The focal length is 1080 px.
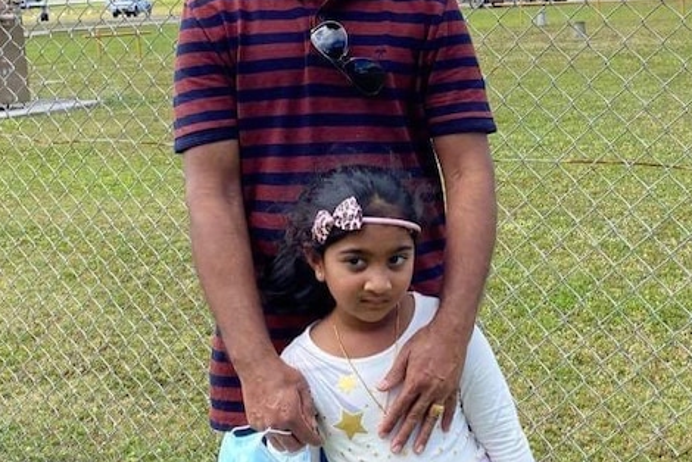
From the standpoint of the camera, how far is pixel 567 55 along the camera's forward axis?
10.2 feet

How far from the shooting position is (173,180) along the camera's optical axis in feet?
24.8

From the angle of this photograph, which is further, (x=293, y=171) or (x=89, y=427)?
(x=89, y=427)

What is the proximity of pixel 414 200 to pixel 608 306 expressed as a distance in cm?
294

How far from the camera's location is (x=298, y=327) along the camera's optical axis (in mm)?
2005

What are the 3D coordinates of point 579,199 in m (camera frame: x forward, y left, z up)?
(6.12, -1.33, 0.18)

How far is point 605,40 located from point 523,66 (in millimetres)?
5695

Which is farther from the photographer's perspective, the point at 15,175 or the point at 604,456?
the point at 15,175

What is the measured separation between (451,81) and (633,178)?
15.8ft

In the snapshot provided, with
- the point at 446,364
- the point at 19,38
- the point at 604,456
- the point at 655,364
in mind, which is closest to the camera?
the point at 446,364

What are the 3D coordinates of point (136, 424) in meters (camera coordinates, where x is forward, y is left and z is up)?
(3.73, 0.70, -0.65)

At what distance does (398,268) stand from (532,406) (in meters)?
2.02

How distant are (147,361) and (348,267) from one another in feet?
8.78

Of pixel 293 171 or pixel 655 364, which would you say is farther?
pixel 655 364

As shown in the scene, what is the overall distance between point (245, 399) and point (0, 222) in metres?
5.16

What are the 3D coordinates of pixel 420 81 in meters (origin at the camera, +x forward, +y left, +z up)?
(1.90, -0.13, 0.26)

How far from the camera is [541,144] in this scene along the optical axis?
23.8 feet

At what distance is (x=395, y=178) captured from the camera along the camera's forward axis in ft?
5.98

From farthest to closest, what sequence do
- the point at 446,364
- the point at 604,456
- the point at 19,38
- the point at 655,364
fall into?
1. the point at 19,38
2. the point at 655,364
3. the point at 604,456
4. the point at 446,364

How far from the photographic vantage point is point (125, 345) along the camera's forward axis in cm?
439

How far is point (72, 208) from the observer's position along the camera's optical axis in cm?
685

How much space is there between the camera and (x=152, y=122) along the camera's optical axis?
32.1ft

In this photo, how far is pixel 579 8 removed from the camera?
8.99 ft
